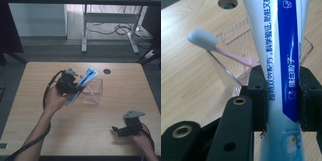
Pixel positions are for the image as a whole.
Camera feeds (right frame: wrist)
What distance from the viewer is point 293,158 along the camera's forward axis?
0.274 ft

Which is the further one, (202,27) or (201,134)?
(202,27)

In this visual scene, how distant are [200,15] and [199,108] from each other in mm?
225

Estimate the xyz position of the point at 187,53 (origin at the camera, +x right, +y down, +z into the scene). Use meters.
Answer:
(-0.104, -0.054, 0.329)

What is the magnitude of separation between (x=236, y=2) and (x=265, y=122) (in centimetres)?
38.6

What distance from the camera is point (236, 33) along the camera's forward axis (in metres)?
0.212

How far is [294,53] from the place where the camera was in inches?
3.28

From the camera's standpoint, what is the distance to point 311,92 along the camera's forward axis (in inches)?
2.89

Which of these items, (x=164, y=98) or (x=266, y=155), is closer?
(x=266, y=155)

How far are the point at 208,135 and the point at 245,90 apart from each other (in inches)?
1.35

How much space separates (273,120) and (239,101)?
2.4cm

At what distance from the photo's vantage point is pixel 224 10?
15.10 inches

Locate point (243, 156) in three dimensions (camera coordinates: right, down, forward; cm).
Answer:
(0.1, 2.3, 4.8)

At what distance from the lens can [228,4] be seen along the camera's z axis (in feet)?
1.344

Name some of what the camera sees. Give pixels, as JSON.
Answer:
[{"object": "clear plastic cup", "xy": [236, 48]}]

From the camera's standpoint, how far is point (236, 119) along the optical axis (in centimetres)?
6.5

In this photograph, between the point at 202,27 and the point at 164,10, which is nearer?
the point at 202,27

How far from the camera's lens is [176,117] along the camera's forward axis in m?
0.270
